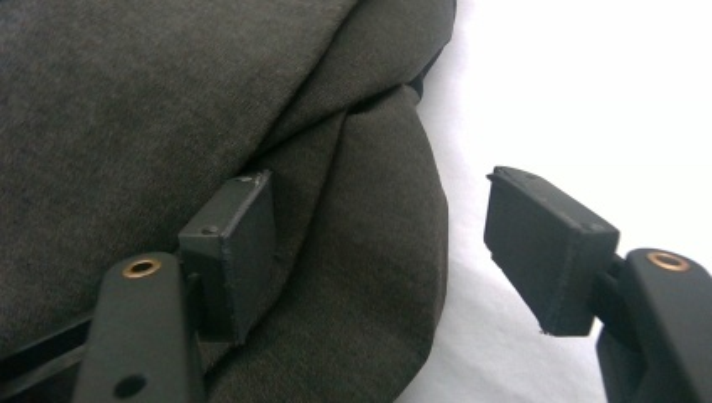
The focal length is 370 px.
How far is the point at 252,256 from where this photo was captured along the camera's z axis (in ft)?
0.310

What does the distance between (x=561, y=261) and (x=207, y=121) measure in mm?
105

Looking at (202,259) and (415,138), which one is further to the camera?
(415,138)

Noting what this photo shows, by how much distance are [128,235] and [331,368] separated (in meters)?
0.073

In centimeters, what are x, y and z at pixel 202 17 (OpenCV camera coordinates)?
(-5.2, -6.3, 12.4)

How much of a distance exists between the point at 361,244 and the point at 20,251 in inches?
3.86

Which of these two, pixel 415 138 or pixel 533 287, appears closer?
pixel 533 287

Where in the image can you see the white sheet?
[588, 101]

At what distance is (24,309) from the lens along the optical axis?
0.099 meters

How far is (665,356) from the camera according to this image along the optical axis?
0.052 meters

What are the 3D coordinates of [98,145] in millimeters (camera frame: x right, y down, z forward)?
(-76, -17, 107)

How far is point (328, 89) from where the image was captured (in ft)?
0.402

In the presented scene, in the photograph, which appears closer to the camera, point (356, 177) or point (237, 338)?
point (237, 338)

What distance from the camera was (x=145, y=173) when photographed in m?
0.120

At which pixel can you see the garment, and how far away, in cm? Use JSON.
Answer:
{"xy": [151, 118], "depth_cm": 11.9}

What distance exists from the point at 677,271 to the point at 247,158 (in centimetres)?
10.6

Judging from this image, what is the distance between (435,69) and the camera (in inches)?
7.63

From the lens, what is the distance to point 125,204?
10.4 cm

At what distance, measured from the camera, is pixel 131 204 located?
10.4 centimetres
